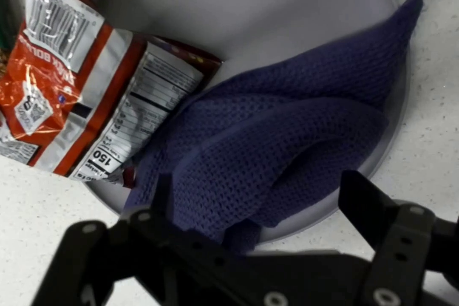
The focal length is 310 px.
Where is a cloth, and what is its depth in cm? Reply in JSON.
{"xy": [246, 161], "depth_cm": 18.2}
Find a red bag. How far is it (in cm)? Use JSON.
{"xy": [85, 102], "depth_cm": 18.0}
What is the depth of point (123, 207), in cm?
27.6
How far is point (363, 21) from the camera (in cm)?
20.7
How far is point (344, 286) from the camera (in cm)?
8.5
